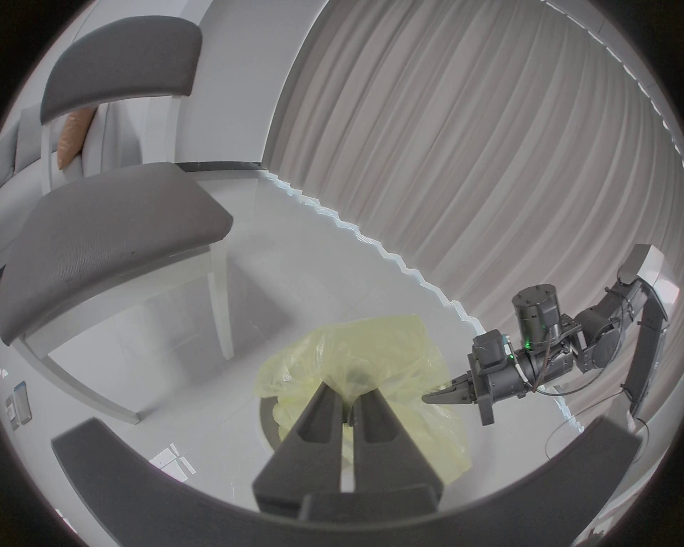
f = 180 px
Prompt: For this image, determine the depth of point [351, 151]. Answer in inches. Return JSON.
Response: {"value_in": 49.4}

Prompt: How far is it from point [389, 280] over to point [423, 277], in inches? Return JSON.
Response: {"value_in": 13.3}

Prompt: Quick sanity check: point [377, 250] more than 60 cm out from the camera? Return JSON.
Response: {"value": true}

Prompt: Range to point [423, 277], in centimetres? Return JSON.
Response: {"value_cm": 130.0}

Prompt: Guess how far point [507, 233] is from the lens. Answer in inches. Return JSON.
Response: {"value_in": 34.3}

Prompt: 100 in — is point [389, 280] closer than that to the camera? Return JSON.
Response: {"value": true}

